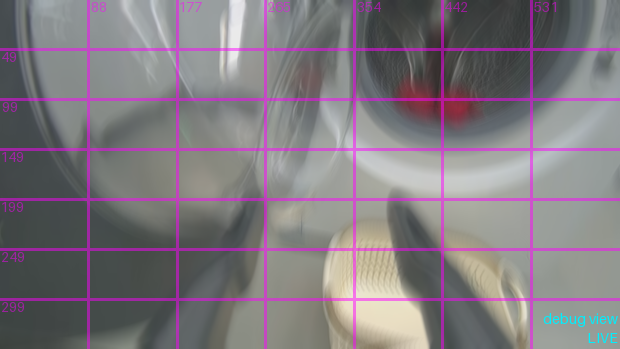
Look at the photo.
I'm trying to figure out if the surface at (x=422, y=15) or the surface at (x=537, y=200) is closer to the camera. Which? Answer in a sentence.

For the surface at (x=422, y=15) versus the surface at (x=537, y=200), closer to the camera is the surface at (x=537, y=200).

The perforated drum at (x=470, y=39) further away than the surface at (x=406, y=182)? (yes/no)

Yes

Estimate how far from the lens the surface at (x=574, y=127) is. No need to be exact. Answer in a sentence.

Seen from the camera, the surface at (x=574, y=127) lies at a depth of 0.42 metres.

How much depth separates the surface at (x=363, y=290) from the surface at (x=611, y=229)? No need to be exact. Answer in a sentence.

Along the optical axis, the surface at (x=611, y=229) is offset behind the surface at (x=363, y=290) by 0.18 metres.

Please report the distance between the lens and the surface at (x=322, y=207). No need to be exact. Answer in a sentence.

Along the camera's viewing axis, the surface at (x=322, y=207) is 0.61 metres out.

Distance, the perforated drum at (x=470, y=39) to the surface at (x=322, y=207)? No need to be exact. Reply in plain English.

Straight-line distance, the perforated drum at (x=470, y=39) to the surface at (x=322, y=207): 0.52 metres.

